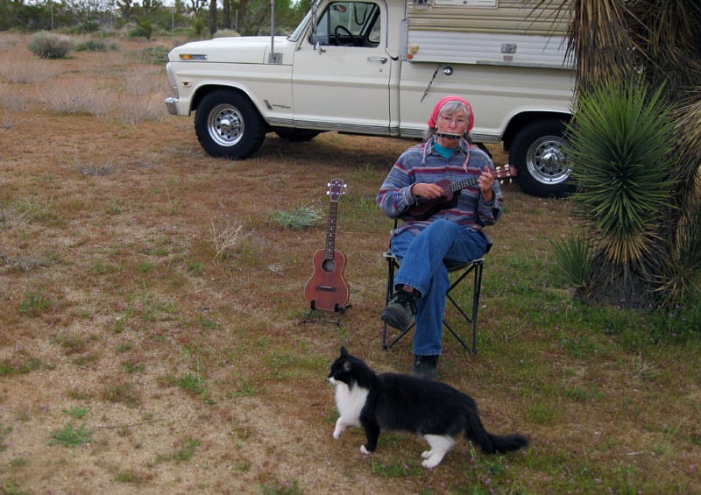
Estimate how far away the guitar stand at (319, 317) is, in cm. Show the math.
Endpoints: (298, 323), (351, 304)
Real size ≈ 36.6 cm
Size in pixels = sqrt((351 - 298)^2 + (323 - 304)^2) = 56 px
Focal length ≈ 730 px
Depth = focal length * real size / size in pixels = 730 * 36.6 / 56 = 477.1 cm
